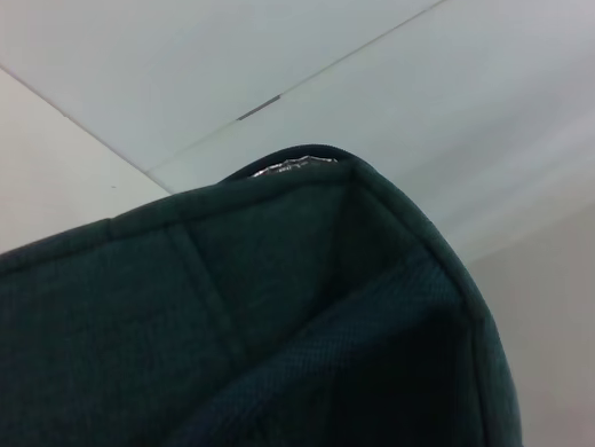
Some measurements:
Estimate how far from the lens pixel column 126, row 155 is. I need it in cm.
60 centimetres
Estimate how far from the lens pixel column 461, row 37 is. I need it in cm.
66 centimetres
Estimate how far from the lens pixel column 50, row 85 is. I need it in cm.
48 centimetres
